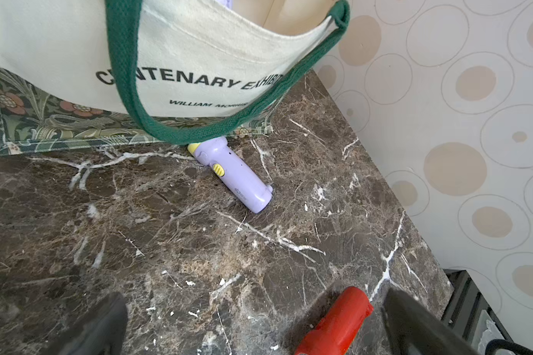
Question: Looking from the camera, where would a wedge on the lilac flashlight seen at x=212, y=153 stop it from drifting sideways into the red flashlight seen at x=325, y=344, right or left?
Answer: right

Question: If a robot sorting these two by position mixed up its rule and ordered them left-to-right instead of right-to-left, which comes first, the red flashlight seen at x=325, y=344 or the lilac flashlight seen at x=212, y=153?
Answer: the lilac flashlight

